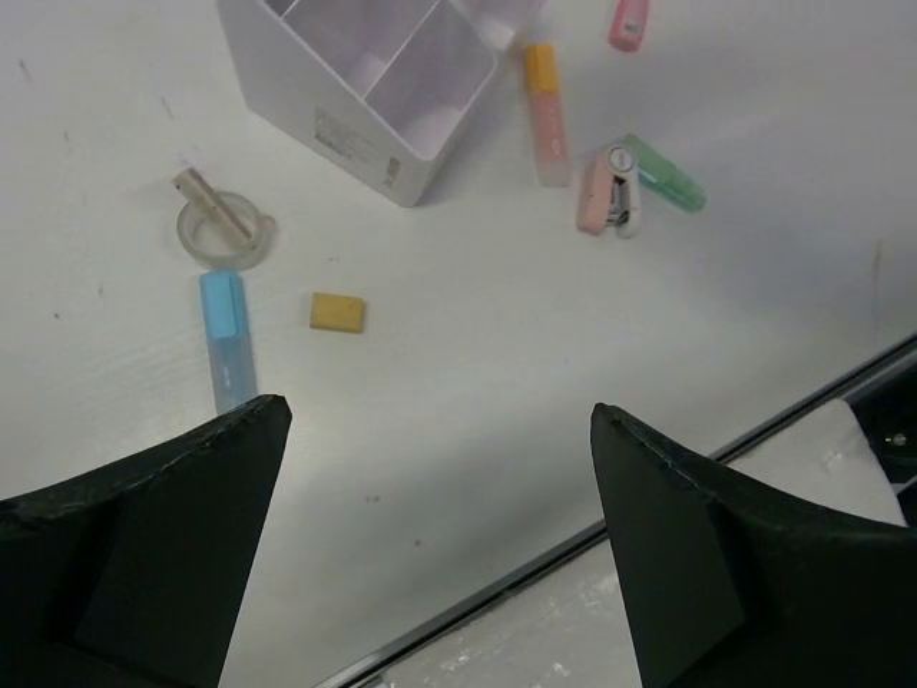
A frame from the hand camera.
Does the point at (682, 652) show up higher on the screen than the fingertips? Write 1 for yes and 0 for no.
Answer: 0.
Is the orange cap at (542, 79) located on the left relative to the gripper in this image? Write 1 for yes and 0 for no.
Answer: 0
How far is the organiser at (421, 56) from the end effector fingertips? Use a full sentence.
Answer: The gap between the jaw tips and the organiser at (421, 56) is about 28.7 cm.
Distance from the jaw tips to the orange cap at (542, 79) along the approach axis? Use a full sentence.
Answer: Ignoring sideways offset, the orange cap at (542, 79) is ahead of the fingertips along the gripper's pointing direction by 35.1 cm.
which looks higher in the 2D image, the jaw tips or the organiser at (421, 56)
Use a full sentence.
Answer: The organiser at (421, 56) is higher in the 2D image.
